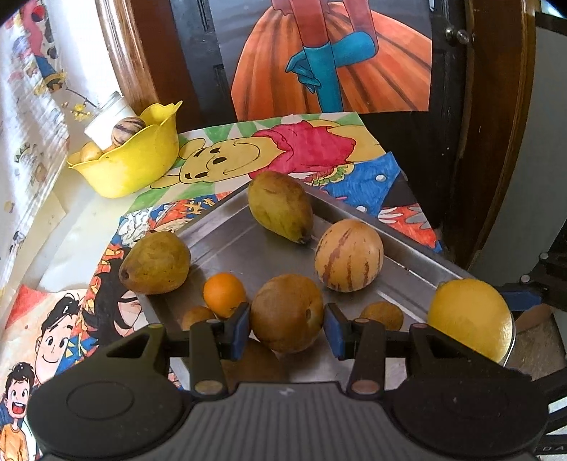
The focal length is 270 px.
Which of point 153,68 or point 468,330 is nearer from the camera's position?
point 468,330

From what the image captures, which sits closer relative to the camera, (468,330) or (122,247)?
(468,330)

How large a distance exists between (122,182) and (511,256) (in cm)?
91.9

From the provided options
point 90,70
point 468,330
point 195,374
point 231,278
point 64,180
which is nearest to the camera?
point 195,374

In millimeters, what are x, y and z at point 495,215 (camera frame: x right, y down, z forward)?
(628, -54, 611)

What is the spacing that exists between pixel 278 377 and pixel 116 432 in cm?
10.5

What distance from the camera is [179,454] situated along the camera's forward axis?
0.115 ft

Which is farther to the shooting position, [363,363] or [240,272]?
[240,272]

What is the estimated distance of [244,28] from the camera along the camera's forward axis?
53.2 cm

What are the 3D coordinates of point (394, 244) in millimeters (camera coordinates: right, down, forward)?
(91, 11, 208)

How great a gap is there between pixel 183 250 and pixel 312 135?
0.29m

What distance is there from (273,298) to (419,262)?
12.6 centimetres

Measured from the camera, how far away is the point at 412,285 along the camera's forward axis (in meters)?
0.19

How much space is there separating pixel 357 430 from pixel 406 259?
0.18 meters

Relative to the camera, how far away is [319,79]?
0.64 metres

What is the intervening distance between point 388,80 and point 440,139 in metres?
0.29

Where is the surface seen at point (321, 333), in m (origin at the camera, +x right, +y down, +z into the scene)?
(0.026, 0.072, 0.177)

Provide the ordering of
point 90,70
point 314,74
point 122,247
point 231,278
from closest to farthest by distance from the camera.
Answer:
point 231,278, point 122,247, point 90,70, point 314,74

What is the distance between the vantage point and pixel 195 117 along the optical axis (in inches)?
25.46

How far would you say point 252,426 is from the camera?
0.04 m

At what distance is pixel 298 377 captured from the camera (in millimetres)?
157

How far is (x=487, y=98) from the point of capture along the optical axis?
522 millimetres

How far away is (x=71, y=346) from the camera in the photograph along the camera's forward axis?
19.0cm
